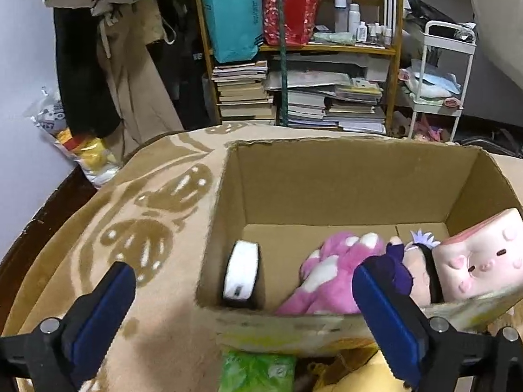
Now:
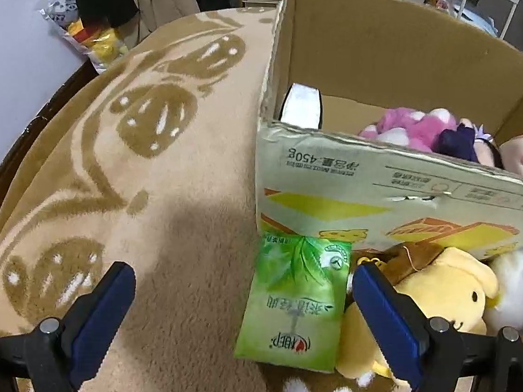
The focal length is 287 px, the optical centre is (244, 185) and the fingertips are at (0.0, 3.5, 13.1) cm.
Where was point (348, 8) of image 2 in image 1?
[284, 156]
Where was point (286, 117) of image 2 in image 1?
[229, 276]
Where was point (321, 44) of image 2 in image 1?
[264, 190]
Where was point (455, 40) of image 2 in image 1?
[387, 159]
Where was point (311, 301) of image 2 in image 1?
out of view
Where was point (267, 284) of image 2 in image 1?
[229, 391]
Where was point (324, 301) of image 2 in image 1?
out of view
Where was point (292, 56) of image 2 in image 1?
[244, 201]
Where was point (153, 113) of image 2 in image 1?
[137, 248]
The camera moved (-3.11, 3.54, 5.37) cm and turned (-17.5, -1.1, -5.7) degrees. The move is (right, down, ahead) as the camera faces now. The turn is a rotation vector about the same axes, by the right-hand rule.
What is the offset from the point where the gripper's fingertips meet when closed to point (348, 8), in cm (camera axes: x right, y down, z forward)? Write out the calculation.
Match in image 1: (284, 156)
Lens distortion: too large to triangulate
Depth by eye ≈ 16.6 cm
Right of the camera ≈ 7.4 cm
Down from the camera ≈ -12.6 cm
Offset = (right, down, depth) - fingertips = (7.4, -12.6, 16.6) - (0.0, 3.5, 13.1) = (7.4, -16.1, 3.5) cm
If I closed now, would that point be between the fingertips? no
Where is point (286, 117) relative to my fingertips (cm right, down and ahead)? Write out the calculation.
Match in image 1: (229, 276)
Lens distortion: too large to triangulate
Depth by eye ≈ 14.5 cm
Right of the camera = (x - centre x) * depth / focal length = (286 - 244) * 14.5 / 287 = 2.1 cm
Down from the camera = (y - centre y) * depth / focal length = (117 - 185) * 14.5 / 287 = -3.4 cm
Offset = (right, down, depth) - fingertips = (2.1, -3.4, 14.5) - (0.0, 3.5, 13.1) = (2.1, -6.9, 1.4) cm
If I closed now, would that point be between the fingertips? no
